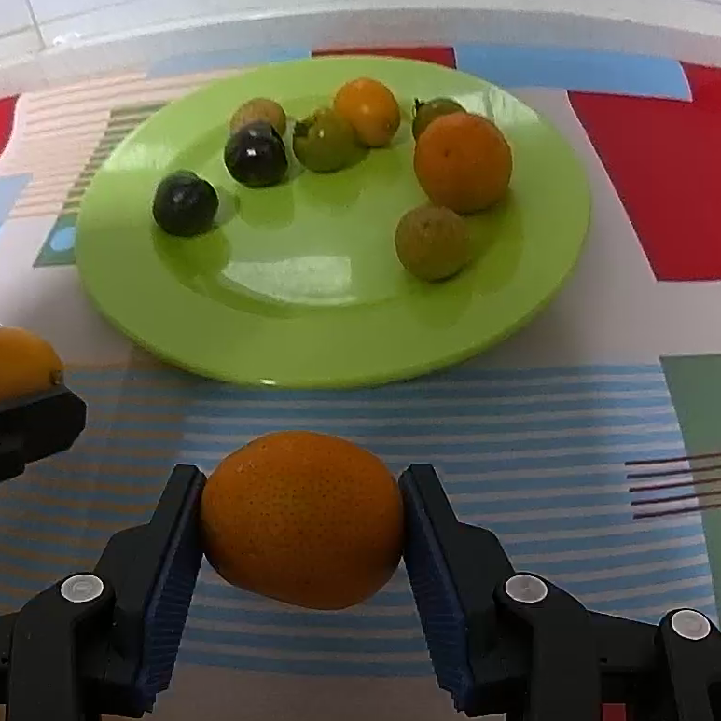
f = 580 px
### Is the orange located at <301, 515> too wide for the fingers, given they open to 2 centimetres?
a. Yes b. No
a. Yes

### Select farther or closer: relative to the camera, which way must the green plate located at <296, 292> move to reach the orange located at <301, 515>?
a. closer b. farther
a. closer

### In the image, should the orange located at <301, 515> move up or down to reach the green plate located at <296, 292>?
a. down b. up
b. up

